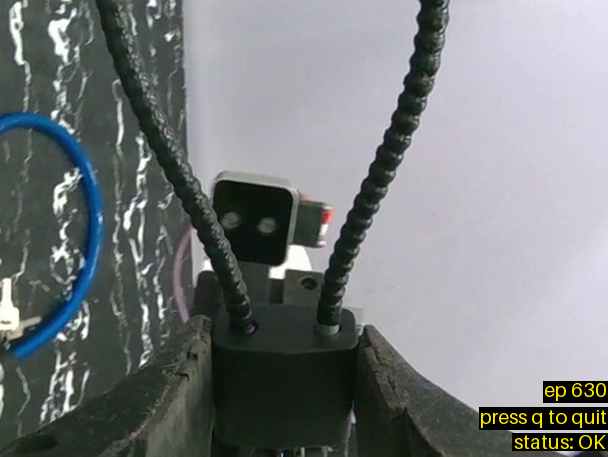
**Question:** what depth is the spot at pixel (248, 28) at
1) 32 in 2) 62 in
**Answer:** 1) 32 in

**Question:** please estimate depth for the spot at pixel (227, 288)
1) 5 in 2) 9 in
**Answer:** 1) 5 in

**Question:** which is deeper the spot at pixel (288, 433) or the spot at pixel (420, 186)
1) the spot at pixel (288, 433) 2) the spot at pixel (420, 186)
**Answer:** 2) the spot at pixel (420, 186)

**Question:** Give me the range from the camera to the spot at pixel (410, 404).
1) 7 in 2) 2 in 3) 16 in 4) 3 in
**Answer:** 4) 3 in

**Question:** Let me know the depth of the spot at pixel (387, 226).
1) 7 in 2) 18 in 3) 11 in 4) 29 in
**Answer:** 4) 29 in

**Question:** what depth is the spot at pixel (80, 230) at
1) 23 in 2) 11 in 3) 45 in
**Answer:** 1) 23 in

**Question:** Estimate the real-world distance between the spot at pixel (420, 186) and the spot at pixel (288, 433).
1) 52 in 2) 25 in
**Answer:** 2) 25 in

